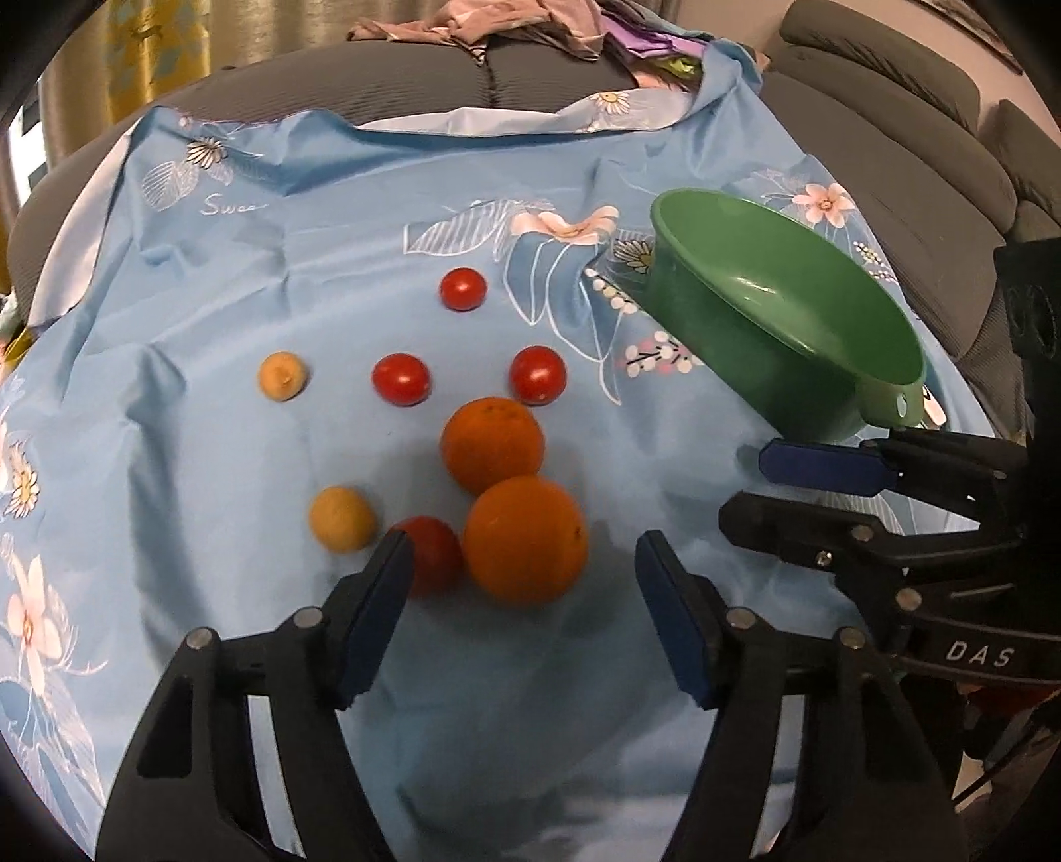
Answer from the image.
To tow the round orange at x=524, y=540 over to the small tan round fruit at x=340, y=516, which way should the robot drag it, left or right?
left
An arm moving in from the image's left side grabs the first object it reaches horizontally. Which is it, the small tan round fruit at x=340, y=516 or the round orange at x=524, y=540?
the small tan round fruit
